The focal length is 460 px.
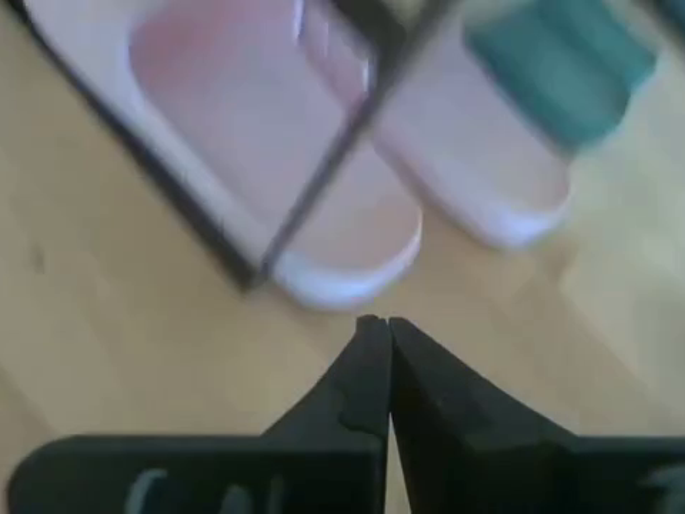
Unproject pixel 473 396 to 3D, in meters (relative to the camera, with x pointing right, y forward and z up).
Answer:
(0.019, 0.065, -0.020)

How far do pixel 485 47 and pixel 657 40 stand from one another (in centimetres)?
30.4

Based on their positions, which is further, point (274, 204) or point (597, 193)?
point (597, 193)

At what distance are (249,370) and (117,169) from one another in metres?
0.113

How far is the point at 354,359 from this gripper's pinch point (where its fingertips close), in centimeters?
3.3

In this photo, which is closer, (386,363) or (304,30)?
(386,363)

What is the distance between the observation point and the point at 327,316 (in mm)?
223

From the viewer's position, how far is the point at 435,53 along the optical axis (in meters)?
0.300

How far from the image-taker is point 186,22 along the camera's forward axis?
0.816 ft

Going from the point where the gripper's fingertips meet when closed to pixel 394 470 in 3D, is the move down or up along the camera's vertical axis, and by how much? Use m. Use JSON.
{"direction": "down", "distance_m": 0.075}

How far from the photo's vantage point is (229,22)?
26.0cm

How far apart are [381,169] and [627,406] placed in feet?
0.647

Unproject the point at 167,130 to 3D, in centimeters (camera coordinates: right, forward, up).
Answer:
(-8.5, 22.5, 6.1)

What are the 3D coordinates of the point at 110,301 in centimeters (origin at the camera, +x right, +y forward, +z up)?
(-9.6, 19.3, -1.9)

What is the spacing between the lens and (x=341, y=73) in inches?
10.52

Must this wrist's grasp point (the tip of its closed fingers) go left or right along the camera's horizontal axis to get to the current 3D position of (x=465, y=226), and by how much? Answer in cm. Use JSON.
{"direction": "right", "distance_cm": 6.1}

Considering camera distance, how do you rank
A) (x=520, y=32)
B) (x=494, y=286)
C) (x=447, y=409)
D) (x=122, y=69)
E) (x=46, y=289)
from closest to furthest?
(x=447, y=409) < (x=46, y=289) < (x=122, y=69) < (x=494, y=286) < (x=520, y=32)

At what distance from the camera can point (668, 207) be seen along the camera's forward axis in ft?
1.176

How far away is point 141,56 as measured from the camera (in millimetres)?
235

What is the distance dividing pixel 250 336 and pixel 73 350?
69 mm

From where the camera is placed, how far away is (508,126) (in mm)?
292

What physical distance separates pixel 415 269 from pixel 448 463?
188mm

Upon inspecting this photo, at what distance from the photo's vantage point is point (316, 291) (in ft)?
0.715

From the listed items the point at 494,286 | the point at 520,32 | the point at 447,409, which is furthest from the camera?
the point at 520,32

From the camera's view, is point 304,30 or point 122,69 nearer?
point 122,69

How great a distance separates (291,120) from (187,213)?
7.6 cm

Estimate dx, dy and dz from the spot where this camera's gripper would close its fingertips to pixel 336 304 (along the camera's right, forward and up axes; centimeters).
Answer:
(-1.6, 11.5, -0.5)
